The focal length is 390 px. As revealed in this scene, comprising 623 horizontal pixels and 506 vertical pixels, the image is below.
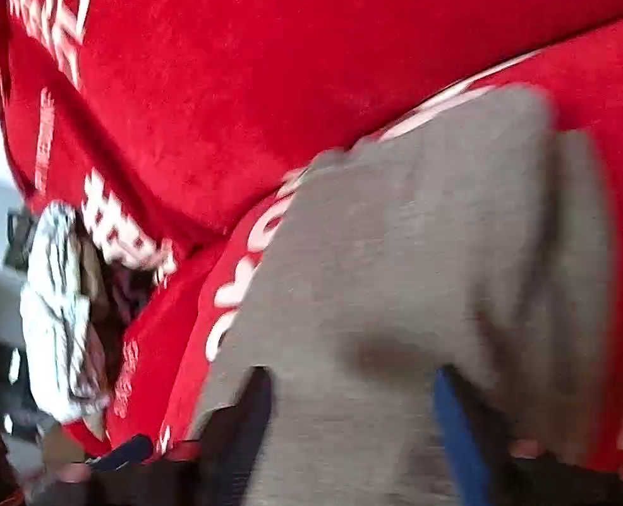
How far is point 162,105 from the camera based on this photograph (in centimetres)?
34.8

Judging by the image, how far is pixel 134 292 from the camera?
2.768ft

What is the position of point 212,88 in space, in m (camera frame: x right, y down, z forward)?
(-0.086, -0.139, 0.302)

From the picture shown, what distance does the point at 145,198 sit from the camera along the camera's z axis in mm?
599

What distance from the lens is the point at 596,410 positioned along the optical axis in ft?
0.28

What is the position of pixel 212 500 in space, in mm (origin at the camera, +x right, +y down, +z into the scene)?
(-20, 47, 62)

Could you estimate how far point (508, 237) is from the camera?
131 mm

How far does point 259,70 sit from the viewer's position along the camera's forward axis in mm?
269

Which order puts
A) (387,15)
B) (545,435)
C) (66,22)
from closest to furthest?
(545,435) → (387,15) → (66,22)

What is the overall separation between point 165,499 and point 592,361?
12.2 cm

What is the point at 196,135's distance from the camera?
1.209ft

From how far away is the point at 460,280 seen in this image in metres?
0.14

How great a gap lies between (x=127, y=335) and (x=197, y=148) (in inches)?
25.20

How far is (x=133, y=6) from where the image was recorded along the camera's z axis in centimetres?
25.8

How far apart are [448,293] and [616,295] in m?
0.06

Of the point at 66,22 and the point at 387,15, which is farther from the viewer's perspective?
the point at 66,22

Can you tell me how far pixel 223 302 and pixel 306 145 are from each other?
184 millimetres

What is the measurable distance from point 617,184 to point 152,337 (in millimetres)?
695

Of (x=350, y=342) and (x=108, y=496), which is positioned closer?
(x=108, y=496)

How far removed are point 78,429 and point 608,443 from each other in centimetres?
138.3

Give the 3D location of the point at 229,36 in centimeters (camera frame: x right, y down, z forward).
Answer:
(-6.3, -15.8, 25.0)

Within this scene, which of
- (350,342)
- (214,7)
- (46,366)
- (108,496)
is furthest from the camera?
(46,366)

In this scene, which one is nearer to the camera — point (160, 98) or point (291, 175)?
point (160, 98)
